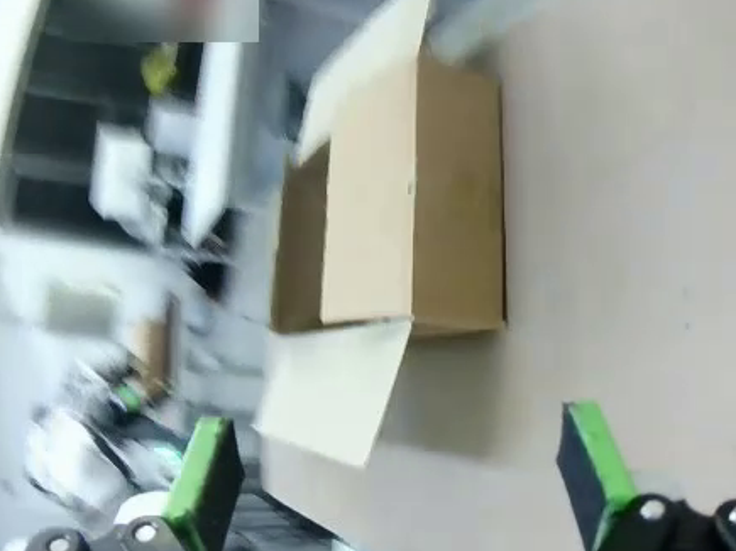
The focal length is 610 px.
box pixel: column 396, row 210
